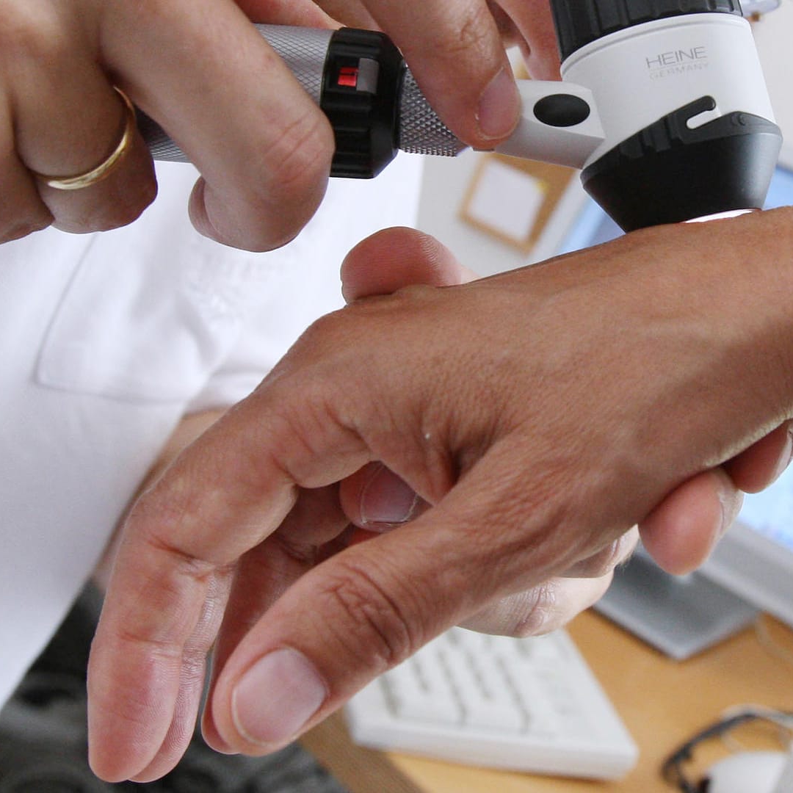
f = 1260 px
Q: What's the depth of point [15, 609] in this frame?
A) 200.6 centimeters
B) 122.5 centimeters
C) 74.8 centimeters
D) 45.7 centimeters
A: C)
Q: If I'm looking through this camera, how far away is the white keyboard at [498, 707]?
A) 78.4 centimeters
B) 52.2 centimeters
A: A)
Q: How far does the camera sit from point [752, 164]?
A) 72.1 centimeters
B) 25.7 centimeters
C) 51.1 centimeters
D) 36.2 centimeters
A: C)
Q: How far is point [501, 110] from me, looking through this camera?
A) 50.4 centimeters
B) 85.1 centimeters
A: A)
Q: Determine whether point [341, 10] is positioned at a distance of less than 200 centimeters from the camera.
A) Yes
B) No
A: A)
